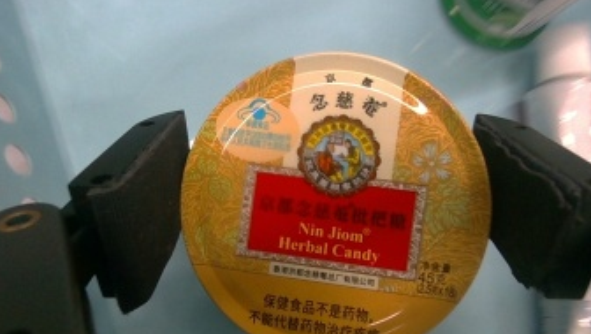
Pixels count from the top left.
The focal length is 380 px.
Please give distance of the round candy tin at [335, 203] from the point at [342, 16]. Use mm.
about 75 millimeters
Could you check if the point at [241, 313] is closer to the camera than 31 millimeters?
no
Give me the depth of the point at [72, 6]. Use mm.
about 125 millimeters
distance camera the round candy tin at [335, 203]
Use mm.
about 72 millimeters
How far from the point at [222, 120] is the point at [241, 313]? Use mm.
about 38 millimeters
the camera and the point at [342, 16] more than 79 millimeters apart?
yes
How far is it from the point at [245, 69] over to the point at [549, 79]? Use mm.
about 92 millimeters
